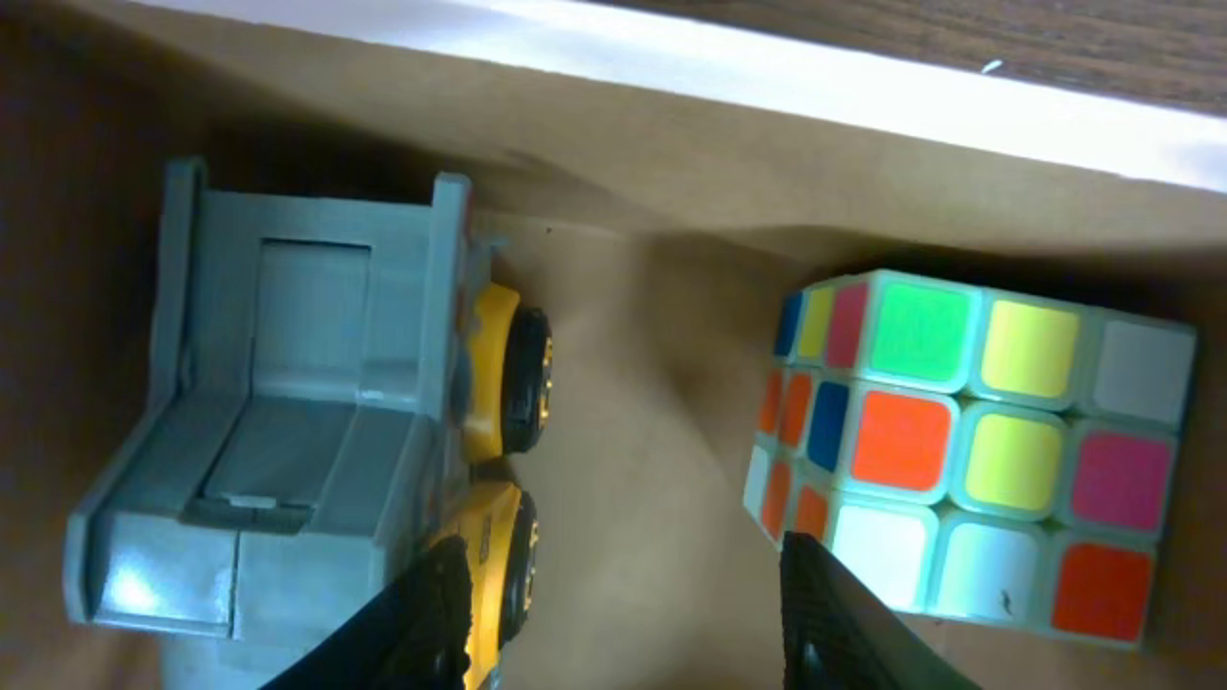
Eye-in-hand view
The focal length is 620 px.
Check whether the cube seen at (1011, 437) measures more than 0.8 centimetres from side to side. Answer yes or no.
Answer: Yes
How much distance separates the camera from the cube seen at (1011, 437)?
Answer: Close to 10.2 centimetres.
